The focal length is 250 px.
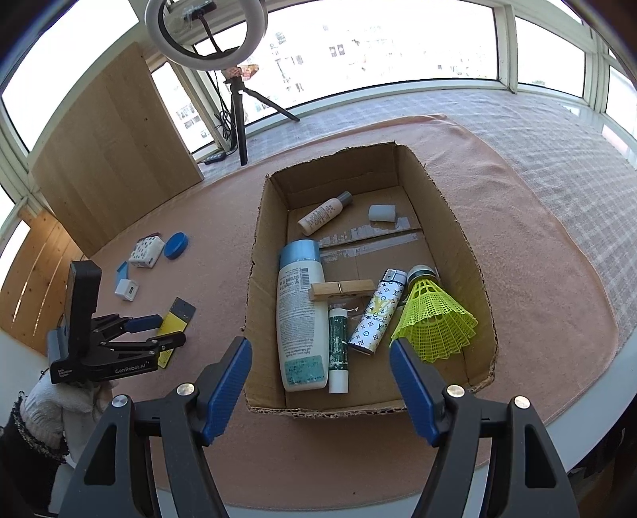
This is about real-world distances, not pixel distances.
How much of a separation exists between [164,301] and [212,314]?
4.37 inches

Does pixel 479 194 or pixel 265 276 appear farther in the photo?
pixel 479 194

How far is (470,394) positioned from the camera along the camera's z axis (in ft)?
0.219

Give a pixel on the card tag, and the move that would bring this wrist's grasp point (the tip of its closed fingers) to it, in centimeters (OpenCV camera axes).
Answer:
[174, 318], offset (-19.6, 1.9, 15.7)

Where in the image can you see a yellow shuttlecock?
(436, 318)

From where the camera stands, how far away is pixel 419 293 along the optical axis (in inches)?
6.94

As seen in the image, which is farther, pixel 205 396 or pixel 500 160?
pixel 500 160

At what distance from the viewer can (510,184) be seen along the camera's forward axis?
0.247 m

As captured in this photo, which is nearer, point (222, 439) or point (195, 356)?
point (222, 439)

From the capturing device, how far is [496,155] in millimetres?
277

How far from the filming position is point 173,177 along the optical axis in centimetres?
46.4

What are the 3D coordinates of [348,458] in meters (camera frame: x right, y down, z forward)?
(0.023, 0.146, 0.157)

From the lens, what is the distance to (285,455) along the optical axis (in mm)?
170

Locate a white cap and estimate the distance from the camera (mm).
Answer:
[382,211], 253 mm

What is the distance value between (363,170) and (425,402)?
0.888 ft

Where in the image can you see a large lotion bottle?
[300,318]

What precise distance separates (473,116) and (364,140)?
27.5 cm

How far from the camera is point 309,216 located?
26.9 cm

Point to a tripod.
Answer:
(239, 119)

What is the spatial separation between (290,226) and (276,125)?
40.5 centimetres

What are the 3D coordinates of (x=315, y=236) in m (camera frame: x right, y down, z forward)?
(-0.004, -0.046, 0.279)

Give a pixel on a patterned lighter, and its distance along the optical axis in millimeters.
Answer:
(378, 315), 195 millimeters

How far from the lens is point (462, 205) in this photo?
9.96 inches
